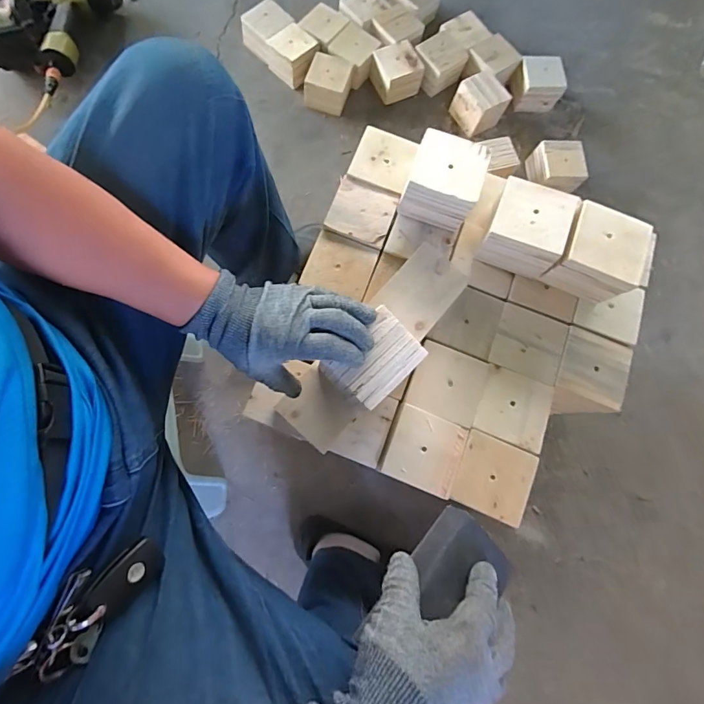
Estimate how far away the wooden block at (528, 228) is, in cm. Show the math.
Opposite edges: (544, 186), (513, 273)
Physical size ≈ 12.3 cm
Size in pixels = √((544 − 513)² + (273 − 186)²) = 92 px
Focal length ≈ 420 px
Depth = focal length × physical size / size in pixels = 420 × 12.3 / 92 = 56.2 cm
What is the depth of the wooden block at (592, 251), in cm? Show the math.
Opposite edges: (567, 244), (648, 278)
Physical size ≈ 11.5 cm
Size in pixels = √((648 − 567)² + (278 − 244)²) = 88 px
Depth = focal length × physical size / size in pixels = 420 × 11.5 / 88 = 54.9 cm
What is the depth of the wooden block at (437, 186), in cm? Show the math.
Opposite edges: (460, 137), (429, 226)
Physical size ≈ 12.8 cm
Size in pixels = √((460 − 429)² + (226 − 137)²) = 94 px
Depth = focal length × physical size / size in pixels = 420 × 12.8 / 94 = 57.2 cm
